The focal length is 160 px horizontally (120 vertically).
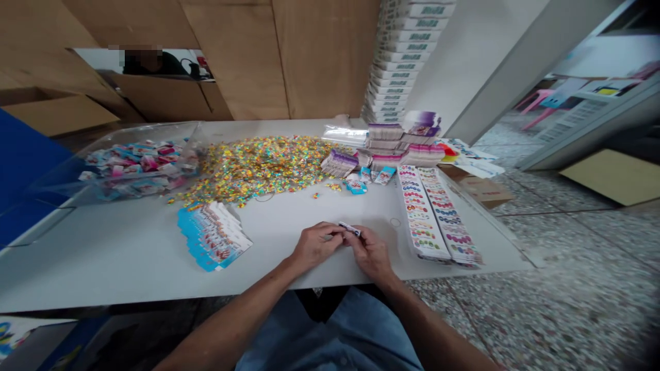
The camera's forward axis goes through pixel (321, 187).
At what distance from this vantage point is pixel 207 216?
1.479 feet

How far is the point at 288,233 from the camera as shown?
43.6 centimetres

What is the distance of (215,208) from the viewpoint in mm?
479

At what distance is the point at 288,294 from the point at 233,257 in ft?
0.642

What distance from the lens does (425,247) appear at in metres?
0.354

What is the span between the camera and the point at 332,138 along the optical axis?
82.1 cm

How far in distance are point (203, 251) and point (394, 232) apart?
478 mm

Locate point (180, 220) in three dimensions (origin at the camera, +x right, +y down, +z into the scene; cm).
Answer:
(-38.4, 11.9, 44.7)

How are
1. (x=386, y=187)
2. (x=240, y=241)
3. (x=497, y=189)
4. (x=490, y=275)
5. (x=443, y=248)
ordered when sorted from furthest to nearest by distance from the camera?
(x=497, y=189), (x=490, y=275), (x=386, y=187), (x=240, y=241), (x=443, y=248)

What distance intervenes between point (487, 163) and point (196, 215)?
4.651ft

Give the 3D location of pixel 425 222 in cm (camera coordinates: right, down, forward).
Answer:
(25.8, 11.3, 40.3)

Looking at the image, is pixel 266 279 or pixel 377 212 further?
pixel 377 212

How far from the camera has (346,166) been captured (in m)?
0.556

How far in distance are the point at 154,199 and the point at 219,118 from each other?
2.788 feet

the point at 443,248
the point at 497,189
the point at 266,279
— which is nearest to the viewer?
the point at 266,279

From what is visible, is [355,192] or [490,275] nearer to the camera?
[355,192]

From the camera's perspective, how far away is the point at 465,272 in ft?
1.266

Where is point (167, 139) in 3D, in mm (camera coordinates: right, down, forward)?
(-654, -276, 701)

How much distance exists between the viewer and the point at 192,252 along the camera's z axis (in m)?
0.384

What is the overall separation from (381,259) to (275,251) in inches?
9.63

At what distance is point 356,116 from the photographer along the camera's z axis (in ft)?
3.612

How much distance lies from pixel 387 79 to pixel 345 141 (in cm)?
34.3
